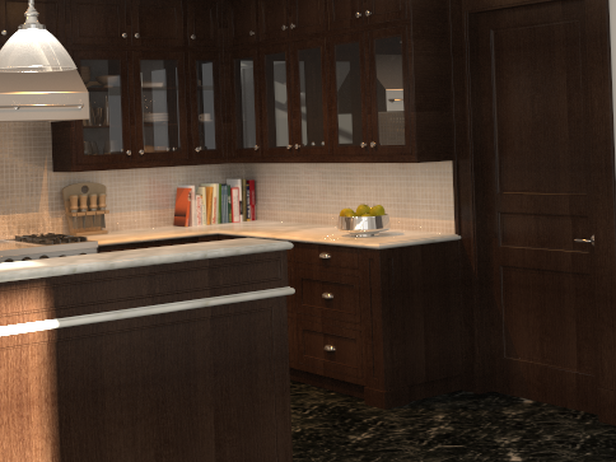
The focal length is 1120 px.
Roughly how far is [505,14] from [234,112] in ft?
7.69

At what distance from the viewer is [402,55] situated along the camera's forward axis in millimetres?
6367

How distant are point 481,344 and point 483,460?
4.38 ft

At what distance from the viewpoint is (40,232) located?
7462mm

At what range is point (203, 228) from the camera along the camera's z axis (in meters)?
7.71

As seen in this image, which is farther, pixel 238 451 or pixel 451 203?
pixel 451 203

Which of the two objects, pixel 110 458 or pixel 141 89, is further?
pixel 141 89

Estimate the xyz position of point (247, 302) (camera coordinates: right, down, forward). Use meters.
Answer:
(-0.24, 0.28, 4.49)

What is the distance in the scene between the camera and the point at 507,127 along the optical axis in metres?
6.30

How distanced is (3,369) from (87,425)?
391 mm

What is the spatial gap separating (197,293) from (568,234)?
2470 mm

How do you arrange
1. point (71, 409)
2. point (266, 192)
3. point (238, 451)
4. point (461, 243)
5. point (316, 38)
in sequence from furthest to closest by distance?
point (266, 192) > point (316, 38) > point (461, 243) > point (238, 451) > point (71, 409)

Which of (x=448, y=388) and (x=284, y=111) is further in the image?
(x=284, y=111)

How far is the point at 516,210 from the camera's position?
6.29m

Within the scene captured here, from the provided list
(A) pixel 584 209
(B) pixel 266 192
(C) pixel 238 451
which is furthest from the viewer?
(B) pixel 266 192

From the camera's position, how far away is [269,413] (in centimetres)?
459

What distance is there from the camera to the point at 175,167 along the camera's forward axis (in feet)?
26.4

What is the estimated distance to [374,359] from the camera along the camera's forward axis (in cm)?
632

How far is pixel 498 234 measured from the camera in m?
6.42

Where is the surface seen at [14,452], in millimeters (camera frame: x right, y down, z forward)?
(-1009, 757, 3968)

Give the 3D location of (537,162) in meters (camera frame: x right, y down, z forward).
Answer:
(1.26, -0.38, 6.14)

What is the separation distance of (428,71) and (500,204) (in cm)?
86

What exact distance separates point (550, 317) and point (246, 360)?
2282mm
